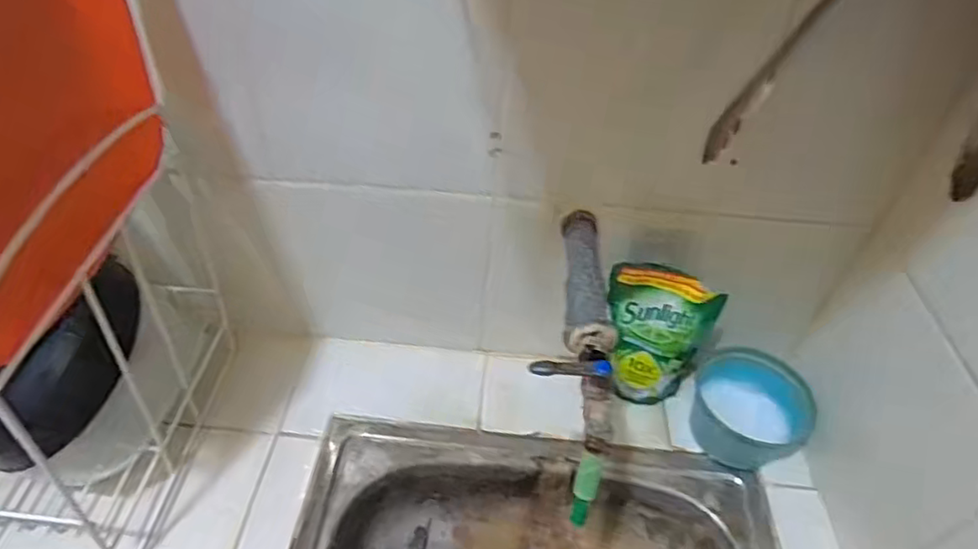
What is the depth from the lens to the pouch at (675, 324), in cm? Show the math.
Edge pixels: (653, 263), (653, 404)
Actual span parallel to the image plane ≈ 14.1 cm
Span in the image = 404 - 263 = 141 px
Focal length ≈ 620 px
Depth = focal length * actual span / span in the image = 620 * 14.1 / 141 = 62.0 cm
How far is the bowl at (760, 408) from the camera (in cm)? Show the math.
Edge pixels: (690, 409), (816, 408)
Actual span parallel to the image plane ≈ 13.0 cm
Span in the image = sqrt((816 - 690)^2 + (409 - 408)^2) = 126 px
Depth = focal length * actual span / span in the image = 620 * 13.0 / 126 = 64.0 cm
